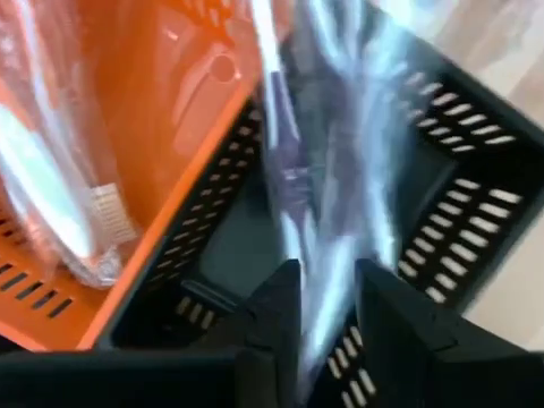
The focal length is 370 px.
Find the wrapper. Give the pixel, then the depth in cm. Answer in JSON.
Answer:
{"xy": [316, 245], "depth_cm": 14.3}

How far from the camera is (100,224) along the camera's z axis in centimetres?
15.5

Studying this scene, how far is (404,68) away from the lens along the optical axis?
0.390 ft

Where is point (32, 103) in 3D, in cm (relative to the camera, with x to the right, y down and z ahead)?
(-8.3, -3.5, 13.2)

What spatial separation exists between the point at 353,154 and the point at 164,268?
88mm

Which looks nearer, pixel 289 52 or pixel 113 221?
pixel 289 52

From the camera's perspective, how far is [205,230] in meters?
0.17

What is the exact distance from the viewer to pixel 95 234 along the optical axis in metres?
0.15

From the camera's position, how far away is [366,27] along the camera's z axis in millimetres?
110

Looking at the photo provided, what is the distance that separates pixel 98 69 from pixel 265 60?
0.11 meters

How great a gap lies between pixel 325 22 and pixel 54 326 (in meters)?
0.16

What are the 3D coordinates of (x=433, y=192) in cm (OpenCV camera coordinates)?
(8.1, -0.6, 17.9)

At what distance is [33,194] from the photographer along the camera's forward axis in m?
0.14

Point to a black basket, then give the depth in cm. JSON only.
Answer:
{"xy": [470, 194], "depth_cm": 15.7}

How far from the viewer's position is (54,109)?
5.21 inches

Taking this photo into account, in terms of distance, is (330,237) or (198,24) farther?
(198,24)

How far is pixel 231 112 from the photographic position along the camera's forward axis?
121 mm

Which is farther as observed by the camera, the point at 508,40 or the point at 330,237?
the point at 508,40

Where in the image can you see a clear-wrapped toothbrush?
(312, 147)

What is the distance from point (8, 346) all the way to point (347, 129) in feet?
0.53
